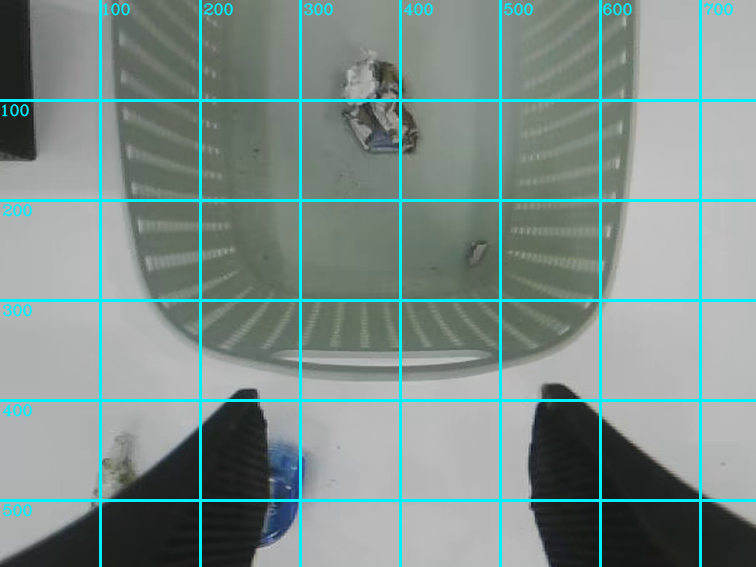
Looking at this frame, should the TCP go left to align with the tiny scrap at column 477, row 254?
no
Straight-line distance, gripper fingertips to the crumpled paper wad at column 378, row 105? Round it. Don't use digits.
seventeen centimetres
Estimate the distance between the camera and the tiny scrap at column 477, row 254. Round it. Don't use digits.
twenty-eight centimetres
